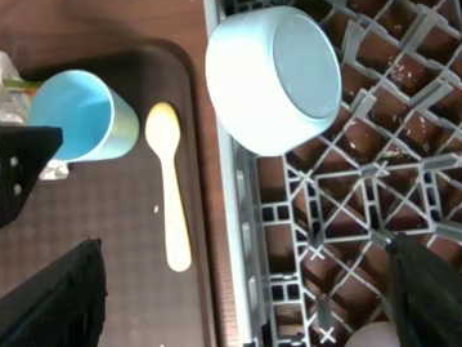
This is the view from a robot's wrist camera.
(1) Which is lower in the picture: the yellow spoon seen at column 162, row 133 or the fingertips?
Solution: the fingertips
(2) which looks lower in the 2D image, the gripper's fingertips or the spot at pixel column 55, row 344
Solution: the spot at pixel column 55, row 344
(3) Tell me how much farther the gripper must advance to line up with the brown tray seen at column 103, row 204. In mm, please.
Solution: ~268 millimetres
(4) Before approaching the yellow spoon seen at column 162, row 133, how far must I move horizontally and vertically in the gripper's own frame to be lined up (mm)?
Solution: left: 75 millimetres; down: 110 millimetres
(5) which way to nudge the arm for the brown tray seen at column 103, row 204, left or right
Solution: left
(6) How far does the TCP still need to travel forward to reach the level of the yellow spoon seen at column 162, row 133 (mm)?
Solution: ~293 millimetres
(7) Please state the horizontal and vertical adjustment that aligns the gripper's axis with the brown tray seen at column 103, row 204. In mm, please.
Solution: left: 134 millimetres; down: 175 millimetres
